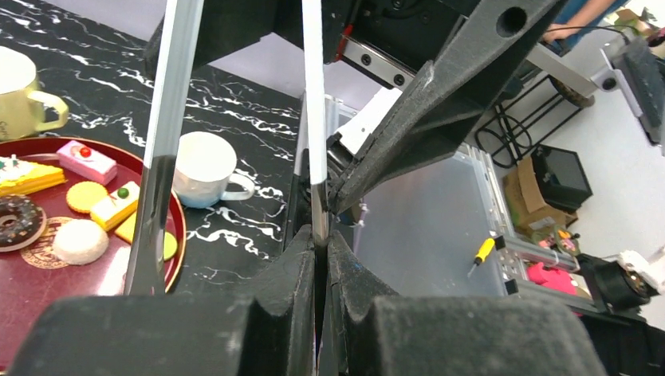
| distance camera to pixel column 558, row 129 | 244.7 cm |
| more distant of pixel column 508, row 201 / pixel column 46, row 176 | Pixel column 508, row 201 |
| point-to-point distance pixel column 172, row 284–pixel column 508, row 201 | 233.5 cm |
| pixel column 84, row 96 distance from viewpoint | 55.2 cm |
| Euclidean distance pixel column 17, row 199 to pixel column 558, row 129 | 287.7 cm |
